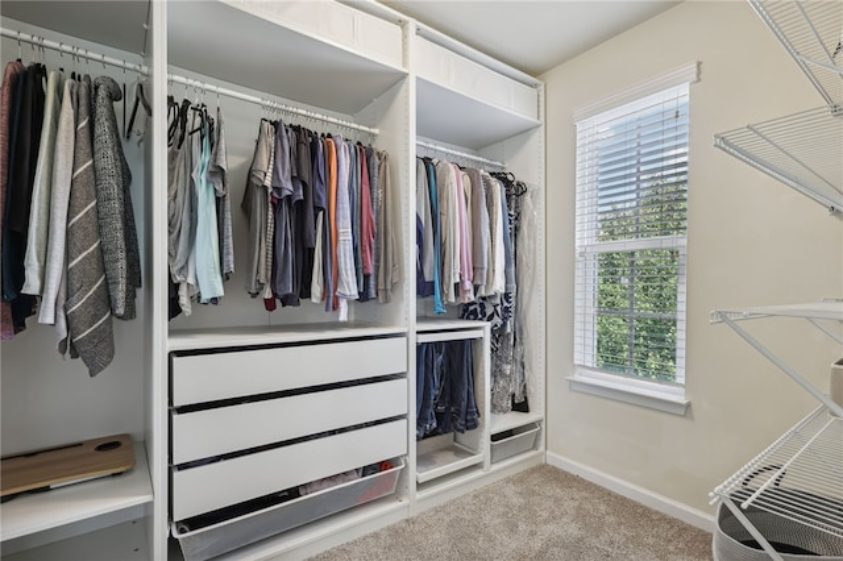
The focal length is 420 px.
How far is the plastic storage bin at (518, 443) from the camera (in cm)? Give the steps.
Edges: (490, 450), (540, 433)
Physical span ≈ 31.2 cm
Span in pixels = sqrt((540 - 490)^2 + (450 - 433)^2) = 53 px
Distance from the camera = focal length * physical span / span in pixels = 420 * 31.2 / 53 = 247.2 cm
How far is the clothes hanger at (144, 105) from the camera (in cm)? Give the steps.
Edges: (144, 81), (130, 139)
Physical span ≈ 23.1 cm
Span in pixels = sqrt((144 - 130)^2 + (139 - 81)^2) = 60 px
Distance from the camera = focal length * physical span / span in pixels = 420 * 23.1 / 60 = 161.7 cm
